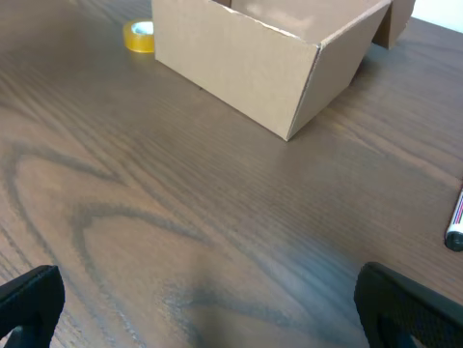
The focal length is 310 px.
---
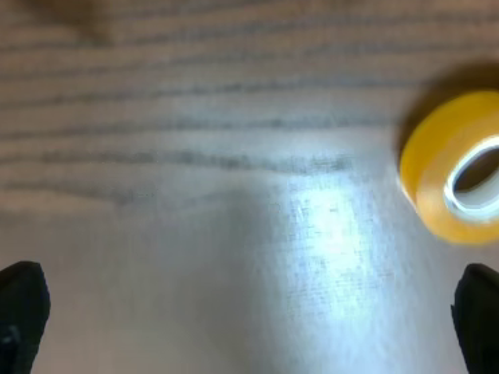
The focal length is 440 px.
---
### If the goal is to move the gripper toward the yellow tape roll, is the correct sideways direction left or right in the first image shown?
Left

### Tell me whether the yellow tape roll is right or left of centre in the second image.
Right

